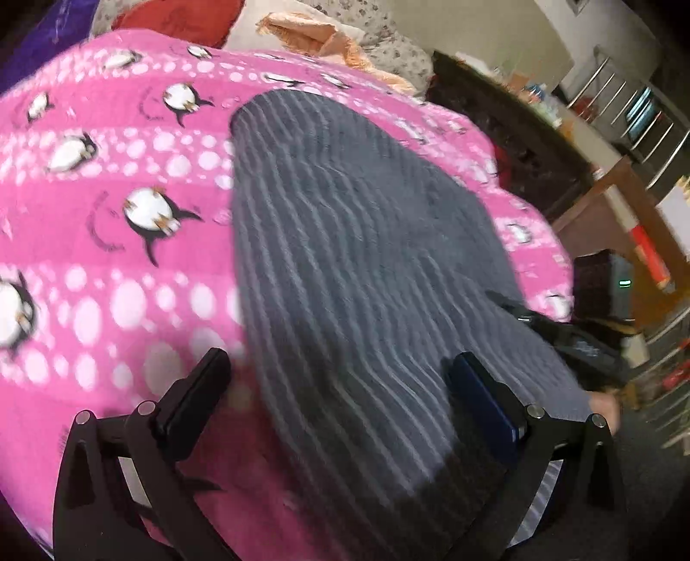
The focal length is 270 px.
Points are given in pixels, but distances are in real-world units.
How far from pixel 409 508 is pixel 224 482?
2.76 inches

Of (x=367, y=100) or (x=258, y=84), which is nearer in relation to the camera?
(x=258, y=84)

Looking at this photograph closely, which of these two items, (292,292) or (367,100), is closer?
(292,292)

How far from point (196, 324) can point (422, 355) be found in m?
0.103

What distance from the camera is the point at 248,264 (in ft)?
0.399

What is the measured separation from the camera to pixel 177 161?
0.487 feet

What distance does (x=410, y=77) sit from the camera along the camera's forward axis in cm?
77.4

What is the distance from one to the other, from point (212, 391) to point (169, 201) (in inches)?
4.51

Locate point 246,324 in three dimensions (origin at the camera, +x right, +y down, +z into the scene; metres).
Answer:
(-0.043, 0.018, 0.113)

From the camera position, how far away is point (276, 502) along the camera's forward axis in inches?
3.10

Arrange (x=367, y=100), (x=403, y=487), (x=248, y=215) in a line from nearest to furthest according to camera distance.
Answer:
(x=403, y=487)
(x=248, y=215)
(x=367, y=100)

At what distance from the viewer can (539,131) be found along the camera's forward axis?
0.596 meters

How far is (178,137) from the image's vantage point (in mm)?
157

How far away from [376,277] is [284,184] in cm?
7.2

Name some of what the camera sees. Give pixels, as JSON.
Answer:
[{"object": "pink penguin blanket", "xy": [108, 173]}, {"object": "grey striped garment", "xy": [354, 242]}]

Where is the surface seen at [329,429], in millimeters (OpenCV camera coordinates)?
(-5, 53, 86)

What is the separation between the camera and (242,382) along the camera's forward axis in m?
0.102

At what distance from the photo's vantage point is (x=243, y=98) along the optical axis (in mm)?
194
